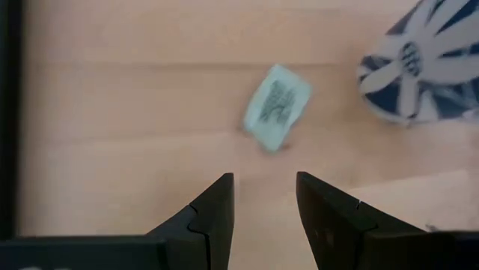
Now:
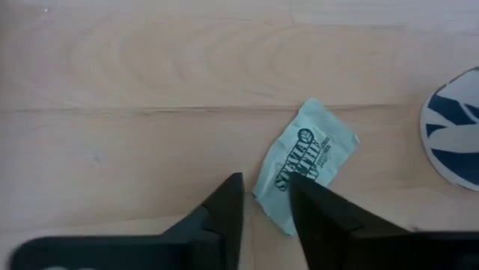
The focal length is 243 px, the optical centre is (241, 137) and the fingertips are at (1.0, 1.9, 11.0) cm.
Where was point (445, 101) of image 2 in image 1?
[367, 58]
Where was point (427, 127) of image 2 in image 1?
[360, 78]
